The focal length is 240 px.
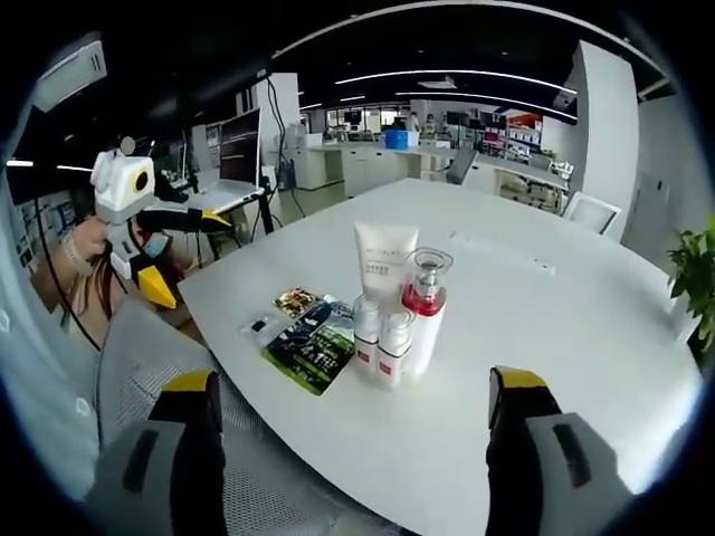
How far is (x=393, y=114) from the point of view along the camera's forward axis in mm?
4956

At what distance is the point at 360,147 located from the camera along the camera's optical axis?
277.5cm

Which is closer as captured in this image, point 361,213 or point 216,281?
point 216,281

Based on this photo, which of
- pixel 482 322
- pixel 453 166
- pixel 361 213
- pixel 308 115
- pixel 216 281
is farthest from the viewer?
pixel 308 115

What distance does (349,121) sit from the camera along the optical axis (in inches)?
195.10

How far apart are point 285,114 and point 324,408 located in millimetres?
4640

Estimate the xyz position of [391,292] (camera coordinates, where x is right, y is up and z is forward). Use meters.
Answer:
(0.036, -0.025, 0.231)

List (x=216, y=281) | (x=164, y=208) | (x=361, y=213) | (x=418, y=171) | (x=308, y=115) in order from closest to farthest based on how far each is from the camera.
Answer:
(x=164, y=208) → (x=216, y=281) → (x=361, y=213) → (x=418, y=171) → (x=308, y=115)

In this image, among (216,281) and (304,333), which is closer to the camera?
(304,333)

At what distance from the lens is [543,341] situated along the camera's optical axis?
0.276m

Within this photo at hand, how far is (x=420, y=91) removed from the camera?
4.489 m

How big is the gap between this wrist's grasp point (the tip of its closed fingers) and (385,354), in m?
0.096

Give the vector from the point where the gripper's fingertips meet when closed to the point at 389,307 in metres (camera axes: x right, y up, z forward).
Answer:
(0.021, 0.017, 0.090)

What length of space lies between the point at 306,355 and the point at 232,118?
2.499 feet

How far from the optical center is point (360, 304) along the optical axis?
0.726 ft

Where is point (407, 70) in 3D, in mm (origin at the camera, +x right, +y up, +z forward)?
(1060, 4003, 3462)

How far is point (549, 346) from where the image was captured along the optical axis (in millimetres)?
264

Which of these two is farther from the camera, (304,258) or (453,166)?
(453,166)

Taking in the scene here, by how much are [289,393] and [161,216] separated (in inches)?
10.76

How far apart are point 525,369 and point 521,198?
4146 mm

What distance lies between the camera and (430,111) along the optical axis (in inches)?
186.11

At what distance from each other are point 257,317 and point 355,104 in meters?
6.235

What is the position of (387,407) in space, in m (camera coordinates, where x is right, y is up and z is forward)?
(0.037, -0.162, 0.236)

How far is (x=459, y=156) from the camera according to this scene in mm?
1891

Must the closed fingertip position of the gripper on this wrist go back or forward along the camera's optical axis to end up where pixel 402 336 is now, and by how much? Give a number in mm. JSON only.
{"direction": "forward", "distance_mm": 76}

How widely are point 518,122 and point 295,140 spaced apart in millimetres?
4824

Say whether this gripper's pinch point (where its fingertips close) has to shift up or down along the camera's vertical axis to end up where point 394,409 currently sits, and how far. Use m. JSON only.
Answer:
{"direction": "down", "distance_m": 0.108}
